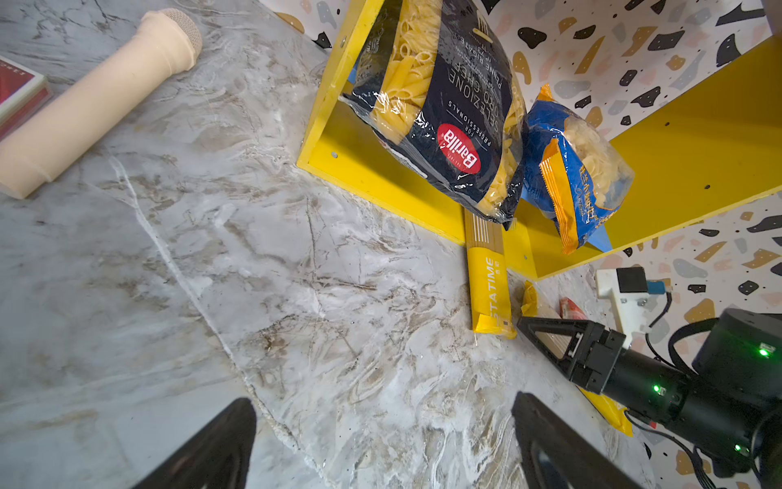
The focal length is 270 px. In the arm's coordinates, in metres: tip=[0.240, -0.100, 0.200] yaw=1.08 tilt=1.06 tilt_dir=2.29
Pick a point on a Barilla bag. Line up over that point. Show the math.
Barilla bag: at (436, 94)
Going straight down, the gripper lands at: (263, 416)
Gap right in the image ≈ 0.058 m
Gap up in the image ≈ 0.225 m
Image right, in the arm's axes = (cos(yaw), sin(yaw)) = (cos(1.08), sin(1.08)) = (0.471, 0.882)
Image up, in the arm's axes = (-sin(yaw), cos(yaw)) = (-0.882, 0.471)
Move = gap right × image right + gap up × image up = 0.058 × (0.471, 0.882) + 0.225 × (-0.882, 0.471) = (-0.171, 0.157) m
Goal = tip + move = (0.240, -0.100) + (-0.171, 0.157) = (0.069, 0.057) m
Distance to move = √((-0.171)² + 0.157²) = 0.232 m
Already lined up (within 0.02 m)? 0.232 ≥ 0.02, so no
